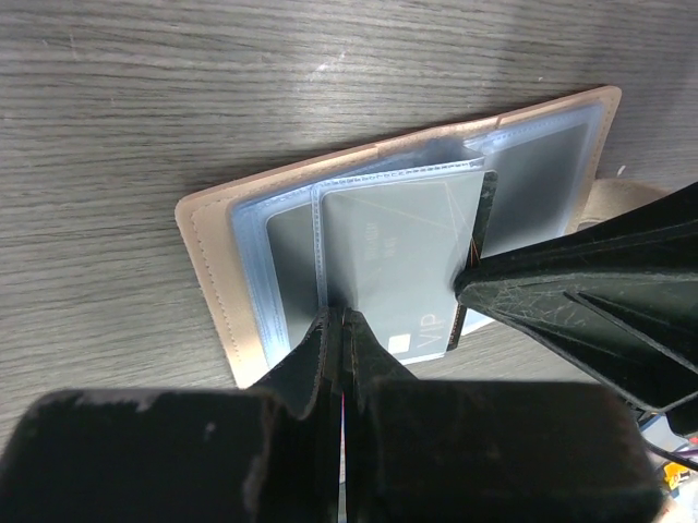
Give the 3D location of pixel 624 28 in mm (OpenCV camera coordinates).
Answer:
(93, -80, 143)

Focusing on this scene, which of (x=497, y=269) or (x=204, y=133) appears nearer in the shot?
(x=204, y=133)

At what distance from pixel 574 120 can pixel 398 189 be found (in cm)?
7.7

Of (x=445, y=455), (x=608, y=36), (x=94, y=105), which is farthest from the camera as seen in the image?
(x=608, y=36)

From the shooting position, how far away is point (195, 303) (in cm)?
13.4

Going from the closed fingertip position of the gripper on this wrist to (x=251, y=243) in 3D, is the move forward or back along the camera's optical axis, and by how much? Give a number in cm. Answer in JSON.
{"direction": "back", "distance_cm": 2.8}

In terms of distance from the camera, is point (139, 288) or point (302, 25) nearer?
point (302, 25)

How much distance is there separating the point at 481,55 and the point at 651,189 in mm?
114

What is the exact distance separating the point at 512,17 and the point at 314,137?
0.068m

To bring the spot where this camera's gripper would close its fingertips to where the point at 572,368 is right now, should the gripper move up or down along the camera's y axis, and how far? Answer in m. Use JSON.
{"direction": "down", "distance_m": 0.056}

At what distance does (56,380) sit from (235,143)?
0.091 metres

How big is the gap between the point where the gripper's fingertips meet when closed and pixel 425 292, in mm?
35

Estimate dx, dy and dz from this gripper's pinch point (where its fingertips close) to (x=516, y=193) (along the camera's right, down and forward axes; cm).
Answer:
(6.6, -4.5, 1.1)

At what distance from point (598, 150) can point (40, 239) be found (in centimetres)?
19.1

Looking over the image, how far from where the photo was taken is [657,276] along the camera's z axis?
4.72 inches

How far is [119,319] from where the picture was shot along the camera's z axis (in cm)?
12.6

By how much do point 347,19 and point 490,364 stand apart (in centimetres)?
19.8

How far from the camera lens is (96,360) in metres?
0.130

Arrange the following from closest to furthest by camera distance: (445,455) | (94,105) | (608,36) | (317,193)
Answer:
(445,455) → (94,105) → (317,193) → (608,36)

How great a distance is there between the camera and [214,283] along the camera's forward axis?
12.5 centimetres

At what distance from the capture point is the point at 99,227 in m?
0.108

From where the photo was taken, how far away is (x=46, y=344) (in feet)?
0.394

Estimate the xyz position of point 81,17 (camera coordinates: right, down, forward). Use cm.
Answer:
(-5.3, -4.9, 8.3)

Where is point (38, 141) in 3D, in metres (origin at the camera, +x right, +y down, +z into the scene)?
(-0.068, -0.027, 0.092)

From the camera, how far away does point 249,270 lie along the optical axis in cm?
12.7

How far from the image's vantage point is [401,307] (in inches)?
6.37

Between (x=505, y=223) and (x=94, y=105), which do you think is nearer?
(x=94, y=105)
